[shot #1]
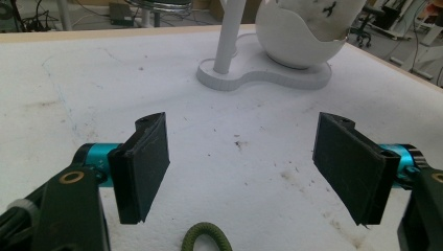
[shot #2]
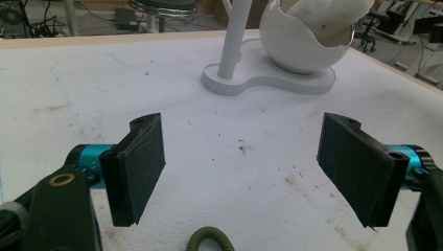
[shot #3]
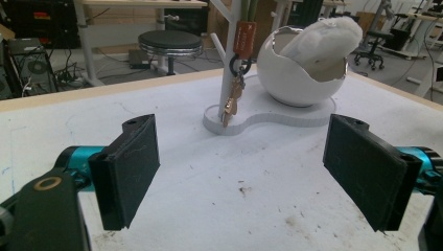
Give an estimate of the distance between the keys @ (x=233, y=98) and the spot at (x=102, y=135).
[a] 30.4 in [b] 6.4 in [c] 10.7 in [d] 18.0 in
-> b
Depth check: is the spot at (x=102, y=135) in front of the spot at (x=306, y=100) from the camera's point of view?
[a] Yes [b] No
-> a
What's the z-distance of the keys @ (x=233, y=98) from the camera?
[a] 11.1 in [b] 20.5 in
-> a
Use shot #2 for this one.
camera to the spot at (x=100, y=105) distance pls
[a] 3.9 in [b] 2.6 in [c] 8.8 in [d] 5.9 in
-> c
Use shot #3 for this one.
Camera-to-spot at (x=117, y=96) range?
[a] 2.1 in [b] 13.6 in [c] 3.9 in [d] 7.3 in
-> b
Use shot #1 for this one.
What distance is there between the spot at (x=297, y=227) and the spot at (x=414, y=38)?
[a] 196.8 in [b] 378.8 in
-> a
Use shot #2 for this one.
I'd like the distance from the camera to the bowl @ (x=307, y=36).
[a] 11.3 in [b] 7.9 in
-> a
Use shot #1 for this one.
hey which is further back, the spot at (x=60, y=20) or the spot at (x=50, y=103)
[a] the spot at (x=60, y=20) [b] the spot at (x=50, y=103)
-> a
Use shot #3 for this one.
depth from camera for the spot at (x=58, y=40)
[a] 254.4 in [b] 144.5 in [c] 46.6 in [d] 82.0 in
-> d
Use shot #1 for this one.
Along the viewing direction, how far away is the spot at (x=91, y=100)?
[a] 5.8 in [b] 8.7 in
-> b
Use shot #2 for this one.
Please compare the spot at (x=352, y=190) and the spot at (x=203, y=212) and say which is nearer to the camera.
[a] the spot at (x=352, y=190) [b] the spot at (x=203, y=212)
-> a
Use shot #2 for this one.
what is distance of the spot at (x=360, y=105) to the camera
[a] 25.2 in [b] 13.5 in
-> b
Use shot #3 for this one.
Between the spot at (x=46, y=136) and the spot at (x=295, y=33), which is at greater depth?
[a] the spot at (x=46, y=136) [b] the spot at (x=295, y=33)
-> b
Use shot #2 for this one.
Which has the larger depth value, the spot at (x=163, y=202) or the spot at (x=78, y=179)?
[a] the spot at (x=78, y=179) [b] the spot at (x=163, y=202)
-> b
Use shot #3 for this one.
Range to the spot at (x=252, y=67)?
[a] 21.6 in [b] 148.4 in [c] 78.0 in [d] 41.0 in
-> a
